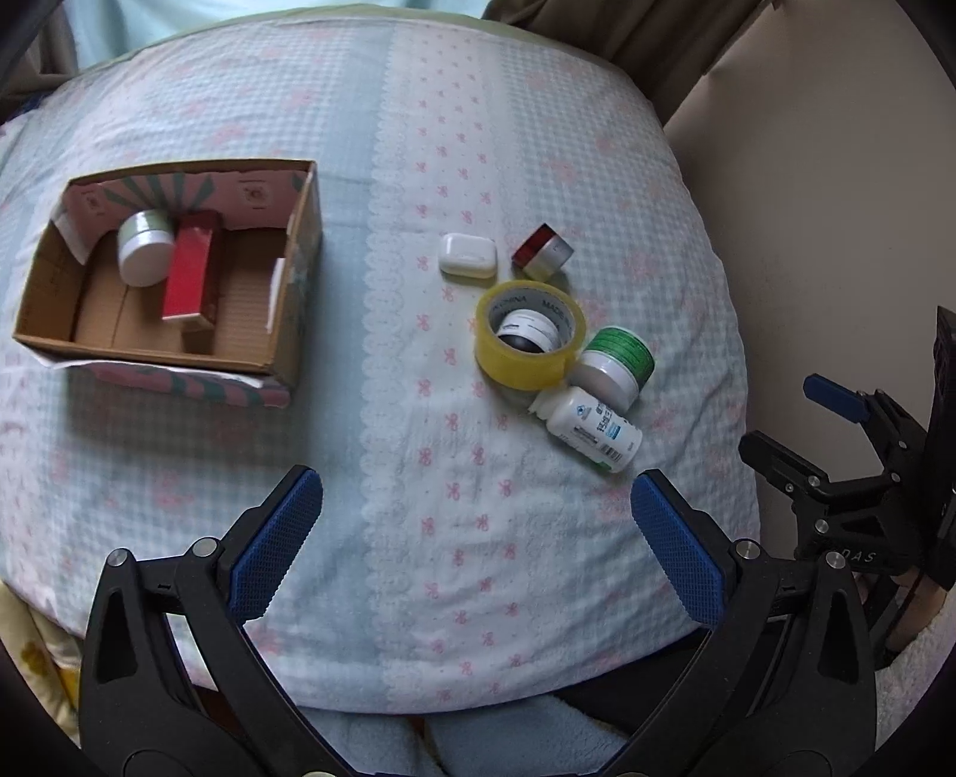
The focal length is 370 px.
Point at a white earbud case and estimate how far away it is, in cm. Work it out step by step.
Location: (468, 254)
Edge pixels: (439, 252), (497, 261)
Size in pixels = sqrt((497 - 439)^2 + (261 - 252)^2) = 59 px
Actual size ≈ 5.8 cm
Depth = focal length * actual size / size in pixels = 370 * 5.8 / 59 = 36.4 cm
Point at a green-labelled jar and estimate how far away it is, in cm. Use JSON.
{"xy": [613, 362], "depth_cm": 31.2}
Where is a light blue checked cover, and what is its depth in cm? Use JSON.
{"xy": [419, 150], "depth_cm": 37.2}
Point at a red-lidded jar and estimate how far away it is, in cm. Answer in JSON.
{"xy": [542, 253], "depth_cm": 33.7}
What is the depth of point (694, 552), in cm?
7.0
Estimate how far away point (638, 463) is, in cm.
34.9
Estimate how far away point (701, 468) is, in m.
0.377
